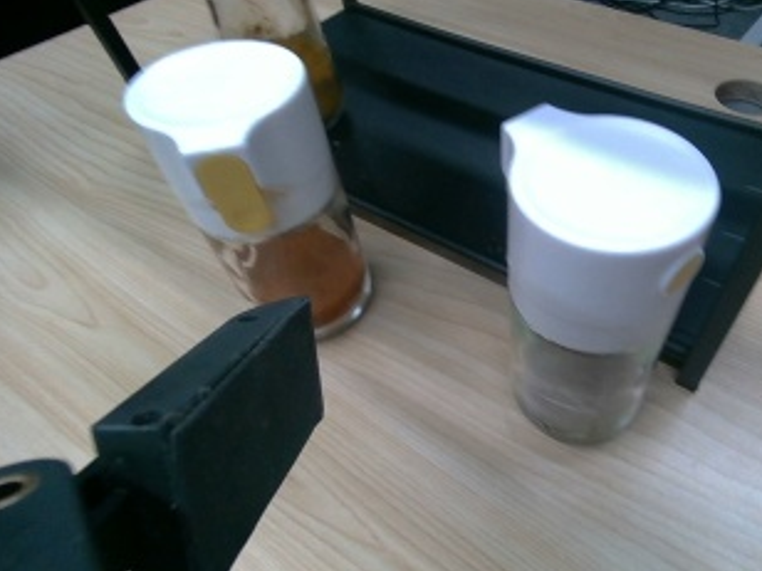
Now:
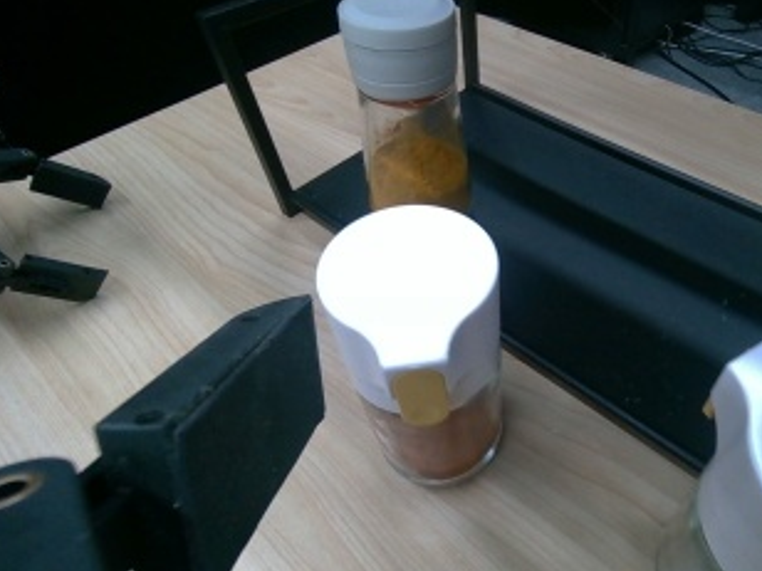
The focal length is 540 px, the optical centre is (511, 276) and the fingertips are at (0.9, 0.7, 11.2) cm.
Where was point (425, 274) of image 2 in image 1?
[233, 88]
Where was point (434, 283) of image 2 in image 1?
[240, 92]
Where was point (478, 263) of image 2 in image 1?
[281, 77]
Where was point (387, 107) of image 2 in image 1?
out of view
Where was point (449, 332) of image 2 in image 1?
[247, 124]
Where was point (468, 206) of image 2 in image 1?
[340, 102]
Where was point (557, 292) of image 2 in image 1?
[428, 172]
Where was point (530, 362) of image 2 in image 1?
[402, 231]
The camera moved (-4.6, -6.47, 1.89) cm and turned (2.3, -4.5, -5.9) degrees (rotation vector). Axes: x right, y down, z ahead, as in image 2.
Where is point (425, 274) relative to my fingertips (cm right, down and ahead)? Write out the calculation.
In image 1: (233, 88)
Lens distortion: small
Without the rotation = (233, 88) rotated by (-2.3, 4.5, 5.9) degrees = (306, 94)
Disparity in y = 94 − 274 = -180 px
Pixels from centre = 94 − 276 = -182 px
Depth = (focal length × move down − pixels from centre × move ahead) ÷ disparity = (540 × (-6.47) − (-182) × 1.89) ÷ (-180) = (-3493.8 − (-343.98)) ÷ (-180) = -3149.82 ÷ (-180) = 17.5 cm
Right of the camera = (x − centre x) × depth ÷ focal length = (425 − 511) × 17.5 ÷ 540 = -2.8 cm
Down from the camera = (y − centre y) × depth ÷ focal length = (274 − 276) × 17.5 ÷ 540 = -0.1 cm
From the fingertips = (right, down, depth) − fingertips = (-2.8, -0.1, 17.5) − (0.9, 0.7, 11.2) = (-3.7, -0.8, 6.3) cm
Would the fingertips close on that exact spot? no
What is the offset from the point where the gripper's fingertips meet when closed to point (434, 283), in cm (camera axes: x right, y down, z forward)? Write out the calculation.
In image 1: (240, 92)
Lens distortion: small
Without the rotation = (240, 92) rotated by (-2.3, 4.5, 5.9) degrees = (312, 98)
Disparity in y = 98 − 283 = -185 px
Pixels from centre = 98 − 276 = -178 px
Depth = (focal length × move down − pixels from centre × move ahead) ÷ disparity = (540 × (-6.47) − (-178) × 1.89) ÷ (-185) = (-3493.8 − (-336.42)) ÷ (-185) = -3157.38 ÷ (-185) = 17.1 cm
Right of the camera = (x − centre x) × depth ÷ focal length = (434 − 511) × 17.1 ÷ 540 = -2.4 cm
Down from the camera = (y − centre y) × depth ÷ focal length = (283 − 276) × 17.1 ÷ 540 = 0.2 cm
From the fingertips = (right, down, depth) − fingertips = (-2.4, 0.2, 17.1) − (0.9, 0.7, 11.2) = (-3.3, -0.5, 5.9) cm
Would the fingertips close on that exact spot? no
